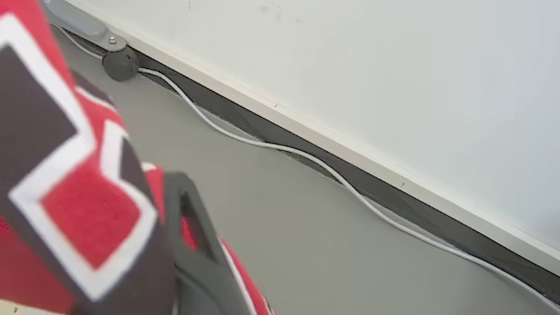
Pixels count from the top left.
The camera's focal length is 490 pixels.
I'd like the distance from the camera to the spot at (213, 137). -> 707 mm
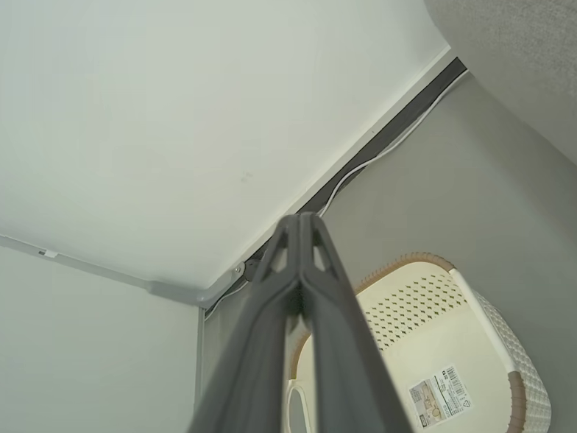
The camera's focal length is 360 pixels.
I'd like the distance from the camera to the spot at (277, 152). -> 706 mm
